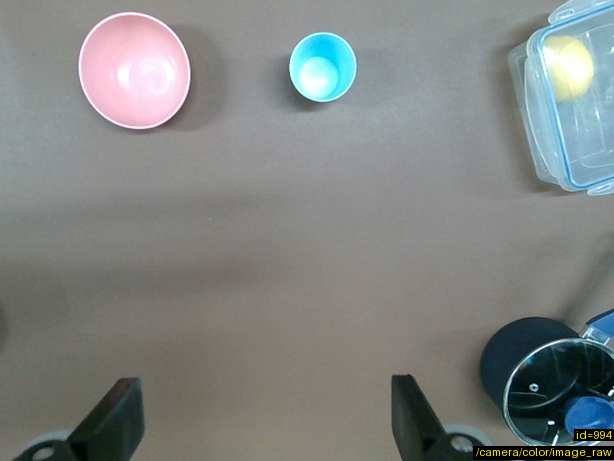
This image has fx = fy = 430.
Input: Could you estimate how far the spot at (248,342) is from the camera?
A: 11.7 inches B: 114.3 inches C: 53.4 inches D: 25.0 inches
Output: D
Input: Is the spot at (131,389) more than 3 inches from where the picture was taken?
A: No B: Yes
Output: B
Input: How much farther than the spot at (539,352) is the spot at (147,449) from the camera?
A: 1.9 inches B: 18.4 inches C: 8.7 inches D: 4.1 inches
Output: D
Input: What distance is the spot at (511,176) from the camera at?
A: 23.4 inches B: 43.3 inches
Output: A
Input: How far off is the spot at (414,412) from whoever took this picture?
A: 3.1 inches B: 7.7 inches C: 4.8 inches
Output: C
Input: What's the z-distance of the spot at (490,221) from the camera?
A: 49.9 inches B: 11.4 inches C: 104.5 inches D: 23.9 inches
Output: D
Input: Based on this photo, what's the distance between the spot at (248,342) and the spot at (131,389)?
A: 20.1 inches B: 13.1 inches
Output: A
